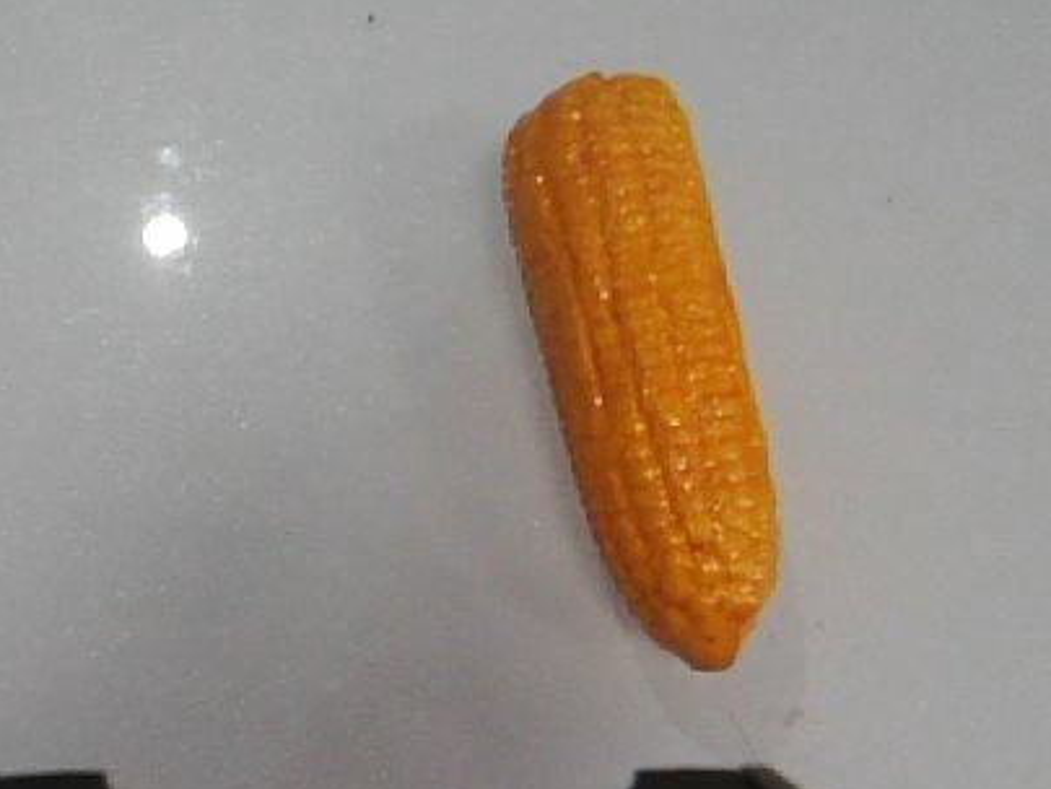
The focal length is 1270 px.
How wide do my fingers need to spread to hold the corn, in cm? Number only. 4.0
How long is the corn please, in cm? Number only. 13.5
